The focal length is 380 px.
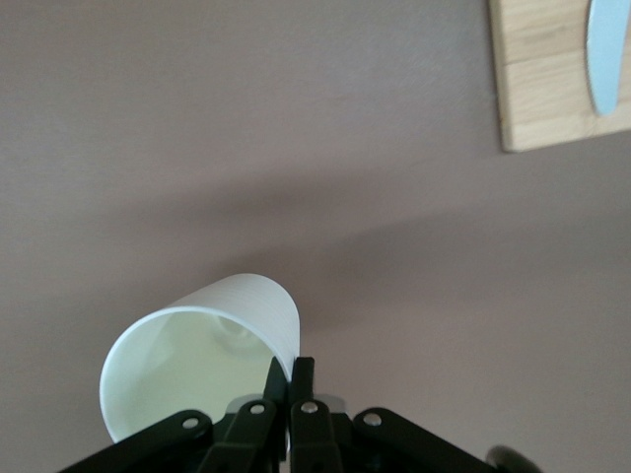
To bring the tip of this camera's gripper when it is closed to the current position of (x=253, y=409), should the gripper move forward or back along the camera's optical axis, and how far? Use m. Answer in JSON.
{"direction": "back", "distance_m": 0.047}

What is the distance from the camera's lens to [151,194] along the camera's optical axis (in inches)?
11.10

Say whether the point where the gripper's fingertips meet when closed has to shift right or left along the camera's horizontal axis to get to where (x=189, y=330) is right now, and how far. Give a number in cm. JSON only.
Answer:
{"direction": "left", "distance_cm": 5.9}

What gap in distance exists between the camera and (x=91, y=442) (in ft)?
1.138

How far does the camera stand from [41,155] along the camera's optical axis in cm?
27.8

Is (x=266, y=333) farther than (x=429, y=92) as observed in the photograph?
No

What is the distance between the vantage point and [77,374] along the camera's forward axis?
328mm

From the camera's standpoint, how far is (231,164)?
0.273 metres

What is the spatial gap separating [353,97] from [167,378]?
204 mm

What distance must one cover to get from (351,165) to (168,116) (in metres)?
0.133

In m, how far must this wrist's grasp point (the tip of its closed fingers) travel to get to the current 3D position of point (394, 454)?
0.074

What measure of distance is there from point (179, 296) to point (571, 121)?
0.997ft

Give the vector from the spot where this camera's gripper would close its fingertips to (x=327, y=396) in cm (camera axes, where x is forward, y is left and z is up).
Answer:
(15.4, -1.9, -7.3)

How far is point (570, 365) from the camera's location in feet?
0.994

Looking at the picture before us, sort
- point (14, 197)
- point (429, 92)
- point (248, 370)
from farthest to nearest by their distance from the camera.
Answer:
point (14, 197) → point (429, 92) → point (248, 370)

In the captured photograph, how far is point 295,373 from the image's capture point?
14.3cm

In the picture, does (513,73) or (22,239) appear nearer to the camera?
(513,73)

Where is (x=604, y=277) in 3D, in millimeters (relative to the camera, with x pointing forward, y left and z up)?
(282, -214, -29)

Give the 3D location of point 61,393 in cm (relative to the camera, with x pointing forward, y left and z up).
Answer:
(33.4, 22.6, -13.8)

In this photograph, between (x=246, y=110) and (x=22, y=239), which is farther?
(x=22, y=239)

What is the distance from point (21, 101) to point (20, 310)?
0.550ft

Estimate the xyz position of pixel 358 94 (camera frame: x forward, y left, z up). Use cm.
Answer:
(25.7, -2.7, 9.7)

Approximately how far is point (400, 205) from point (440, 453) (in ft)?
0.654

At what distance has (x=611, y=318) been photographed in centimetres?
29.1

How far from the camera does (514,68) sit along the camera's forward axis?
236 mm

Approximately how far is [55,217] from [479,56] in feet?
1.071

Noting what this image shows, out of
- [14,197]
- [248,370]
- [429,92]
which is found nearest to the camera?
[248,370]
